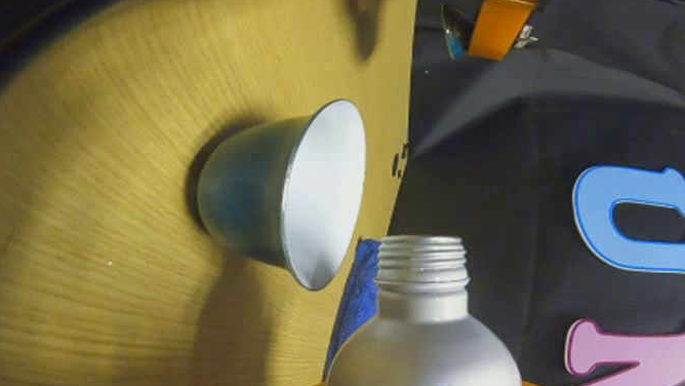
* **the surface at (499, 148) camera range:** 56.6cm
* **the surface at (653, 296) or the surface at (167, 358) in front:** the surface at (167, 358)
* **line length the surface at (540, 228) to the surface at (579, 244):** 7.9cm
* **closer to viewer the surface at (579, 244) vs the surface at (508, 85):** the surface at (579, 244)
* **the surface at (540, 228) z distance from camera:** 48.8cm
* **range the surface at (508, 85) to the surface at (657, 269):** 48.2cm
